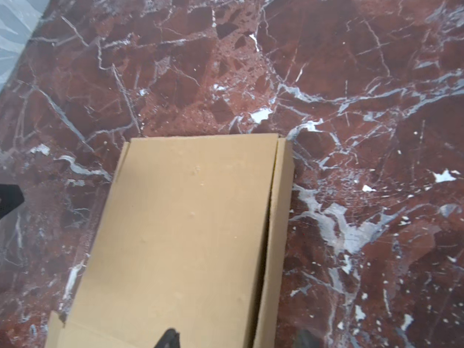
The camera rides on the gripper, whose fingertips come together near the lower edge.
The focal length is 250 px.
1. Quick check: fingertips to the box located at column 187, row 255, along the approach axis, how far?
~8.5 cm
2. left or right of the jaws: the box
Left
